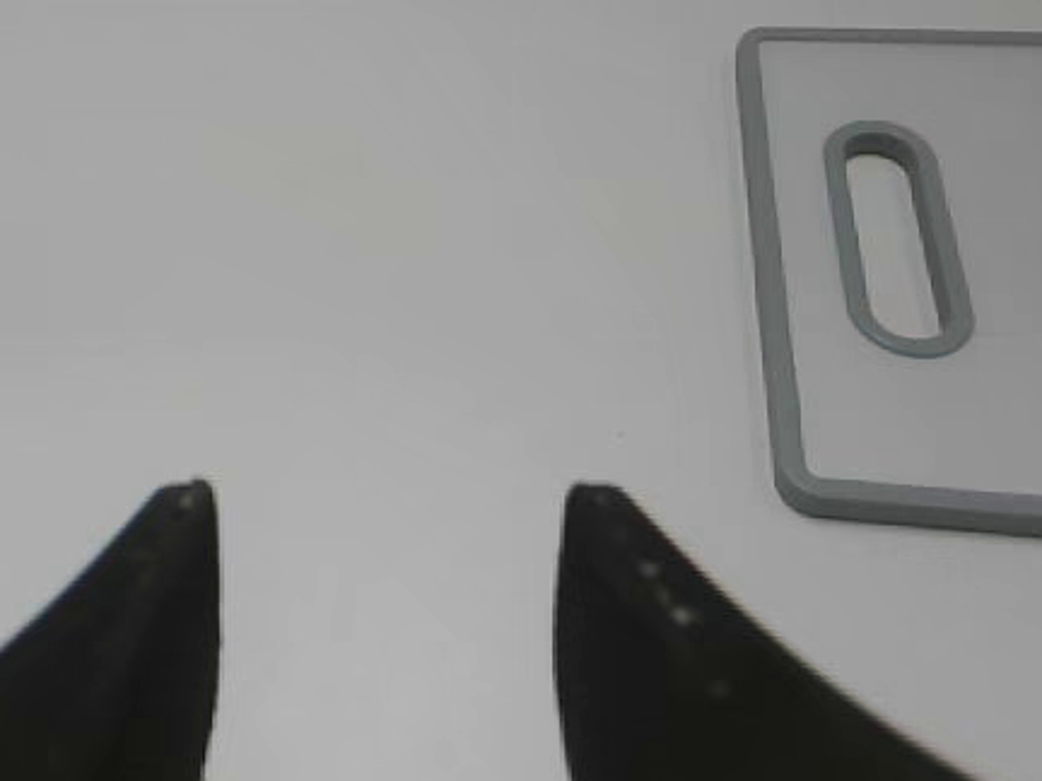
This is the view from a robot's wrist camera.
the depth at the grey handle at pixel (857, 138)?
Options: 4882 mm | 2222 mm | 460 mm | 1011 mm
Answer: 460 mm
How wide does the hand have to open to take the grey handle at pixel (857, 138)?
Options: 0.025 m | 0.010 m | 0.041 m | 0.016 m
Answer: 0.041 m
